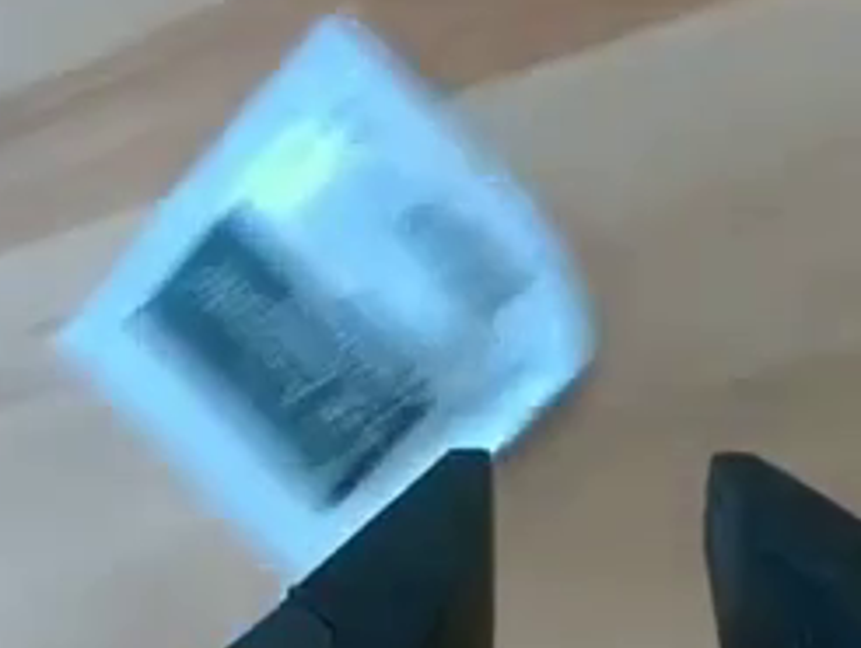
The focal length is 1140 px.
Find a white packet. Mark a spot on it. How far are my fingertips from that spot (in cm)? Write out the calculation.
Where the fingertips would meet: at (617, 518), depth: about 11.0 cm
White packet: at (330, 331), depth: about 13.7 cm
Forward = object depth - fingertip depth = 13.7 - 11.0 = 2.7 cm
Right of the fingertips: about -3.2 cm
Down from the fingertips: about -1.8 cm
Straight-line distance = sqrt(forward^2 + right^2 + down^2) = sqrt(2.7^2 + (-3.2)^2 + (-1.8)^2) = 4.6 cm
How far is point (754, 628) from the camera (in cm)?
9.0
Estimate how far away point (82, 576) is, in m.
0.146
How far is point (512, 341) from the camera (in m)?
0.133
